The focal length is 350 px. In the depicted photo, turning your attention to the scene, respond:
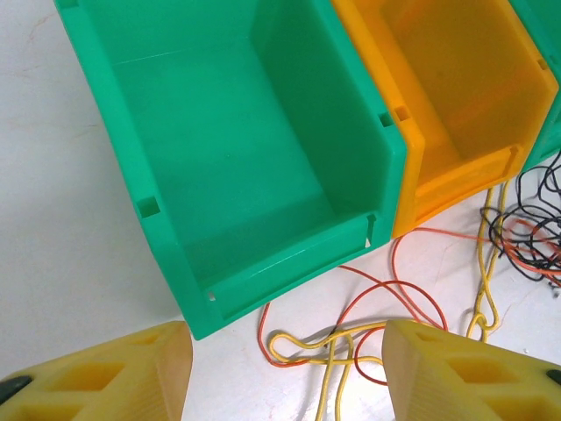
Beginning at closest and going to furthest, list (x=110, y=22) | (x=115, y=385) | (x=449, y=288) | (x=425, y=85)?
1. (x=115, y=385)
2. (x=110, y=22)
3. (x=449, y=288)
4. (x=425, y=85)

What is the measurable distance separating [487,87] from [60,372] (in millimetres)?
270

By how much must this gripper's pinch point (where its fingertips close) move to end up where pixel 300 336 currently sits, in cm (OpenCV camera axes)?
(1.0, 4.0, 11.2)

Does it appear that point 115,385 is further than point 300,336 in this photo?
No

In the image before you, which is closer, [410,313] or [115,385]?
[115,385]

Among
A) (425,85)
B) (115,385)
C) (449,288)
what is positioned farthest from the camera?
(425,85)

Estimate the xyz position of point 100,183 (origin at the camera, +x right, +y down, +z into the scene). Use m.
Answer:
(-0.103, -0.015, 0.195)

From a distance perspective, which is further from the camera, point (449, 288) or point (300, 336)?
point (449, 288)

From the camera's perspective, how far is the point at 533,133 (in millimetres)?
218

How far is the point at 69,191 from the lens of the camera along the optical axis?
18.9cm

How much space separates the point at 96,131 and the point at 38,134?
0.099 feet

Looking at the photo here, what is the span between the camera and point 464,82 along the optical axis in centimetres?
24.3

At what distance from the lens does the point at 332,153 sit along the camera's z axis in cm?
20.1

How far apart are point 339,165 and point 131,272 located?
0.131 m

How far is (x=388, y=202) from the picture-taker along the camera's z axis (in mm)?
177

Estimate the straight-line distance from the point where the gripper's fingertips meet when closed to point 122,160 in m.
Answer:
0.086

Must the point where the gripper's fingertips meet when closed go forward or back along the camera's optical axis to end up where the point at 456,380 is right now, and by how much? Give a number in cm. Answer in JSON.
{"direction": "back", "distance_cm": 3.3}

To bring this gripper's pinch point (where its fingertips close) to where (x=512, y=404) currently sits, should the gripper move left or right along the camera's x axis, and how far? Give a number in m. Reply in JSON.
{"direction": "right", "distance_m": 0.038}

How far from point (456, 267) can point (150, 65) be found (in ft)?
0.819

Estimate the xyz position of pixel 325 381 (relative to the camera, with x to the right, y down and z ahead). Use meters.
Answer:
(0.026, 0.099, 0.198)

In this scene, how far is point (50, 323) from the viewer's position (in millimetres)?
172

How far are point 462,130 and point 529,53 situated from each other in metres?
0.065

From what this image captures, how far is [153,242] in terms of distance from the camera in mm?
122

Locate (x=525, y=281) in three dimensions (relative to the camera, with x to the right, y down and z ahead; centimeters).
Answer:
(18.7, 5.5, 26.1)

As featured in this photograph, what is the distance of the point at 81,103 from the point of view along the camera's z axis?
20.2cm

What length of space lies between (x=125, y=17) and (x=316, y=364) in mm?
220

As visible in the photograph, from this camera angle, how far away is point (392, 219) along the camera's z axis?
7.35 inches
